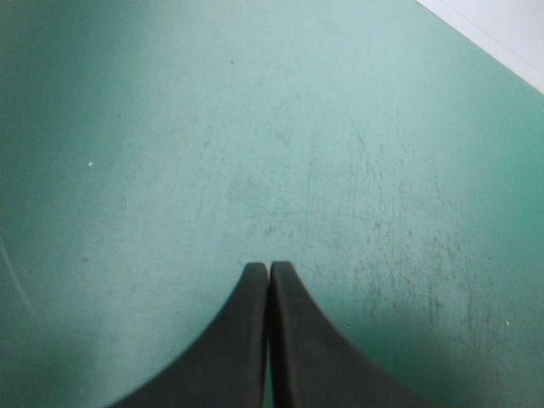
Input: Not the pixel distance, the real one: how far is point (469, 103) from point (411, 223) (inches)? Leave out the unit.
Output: 9.6
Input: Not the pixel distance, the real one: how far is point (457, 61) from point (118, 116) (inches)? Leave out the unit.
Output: 19.1
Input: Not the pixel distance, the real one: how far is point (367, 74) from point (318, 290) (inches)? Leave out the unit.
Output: 10.1
